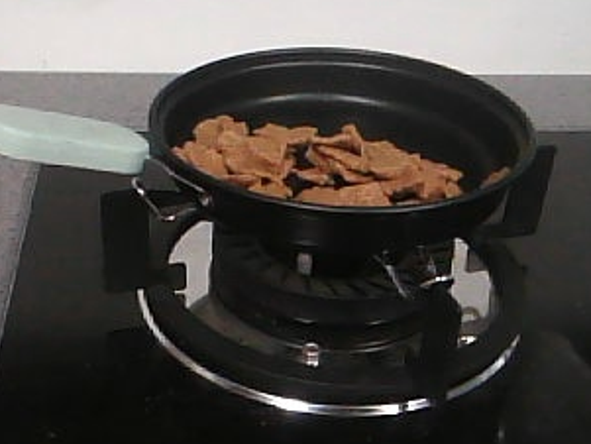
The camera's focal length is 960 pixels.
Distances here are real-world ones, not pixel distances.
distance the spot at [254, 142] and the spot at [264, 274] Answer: It's about 2.3 in.
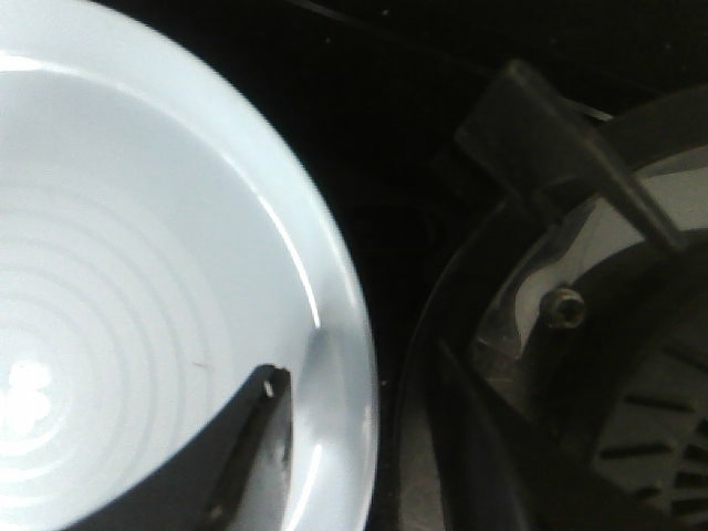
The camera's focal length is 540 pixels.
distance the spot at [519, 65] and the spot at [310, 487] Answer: It's about 4.4 in.
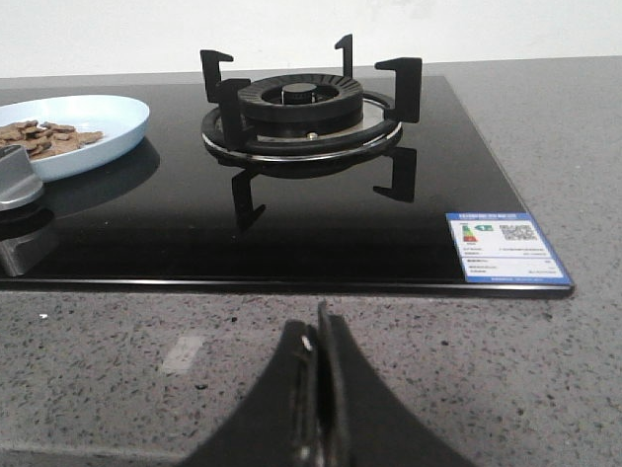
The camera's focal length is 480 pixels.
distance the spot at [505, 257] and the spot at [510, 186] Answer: It's about 3.4 in.
